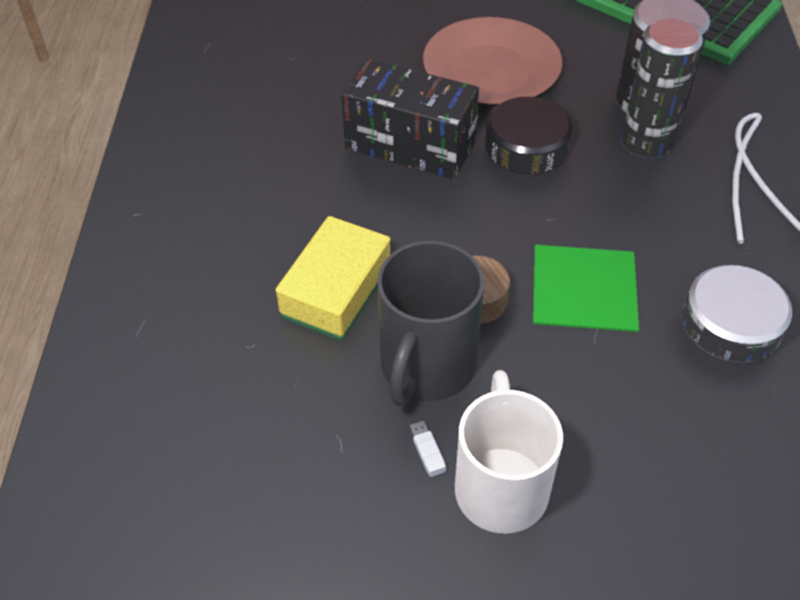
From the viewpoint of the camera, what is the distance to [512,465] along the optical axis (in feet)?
2.494

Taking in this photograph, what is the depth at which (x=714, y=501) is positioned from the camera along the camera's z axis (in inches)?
29.30

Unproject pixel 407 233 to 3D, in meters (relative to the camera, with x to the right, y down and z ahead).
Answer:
(0.007, -0.063, 0.920)

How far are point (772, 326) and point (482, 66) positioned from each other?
442mm

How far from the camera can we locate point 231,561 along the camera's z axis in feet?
2.350

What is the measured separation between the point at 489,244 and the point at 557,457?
0.938ft

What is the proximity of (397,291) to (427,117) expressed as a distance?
0.204m

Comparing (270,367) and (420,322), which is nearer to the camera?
(420,322)

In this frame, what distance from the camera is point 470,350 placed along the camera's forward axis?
77.4cm

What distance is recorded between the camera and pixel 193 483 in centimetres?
75.7

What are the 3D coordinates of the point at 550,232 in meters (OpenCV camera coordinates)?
(0.142, -0.064, 0.920)

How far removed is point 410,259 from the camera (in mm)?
779

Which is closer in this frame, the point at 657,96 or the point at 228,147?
the point at 657,96

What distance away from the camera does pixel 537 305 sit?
861mm

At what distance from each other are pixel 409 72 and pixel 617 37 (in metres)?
0.291

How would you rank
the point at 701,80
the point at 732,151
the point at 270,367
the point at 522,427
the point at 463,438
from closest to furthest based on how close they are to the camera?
the point at 463,438 < the point at 522,427 < the point at 270,367 < the point at 732,151 < the point at 701,80

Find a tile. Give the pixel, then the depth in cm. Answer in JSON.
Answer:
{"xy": [585, 288], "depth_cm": 87.3}

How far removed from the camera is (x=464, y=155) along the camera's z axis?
97.1cm
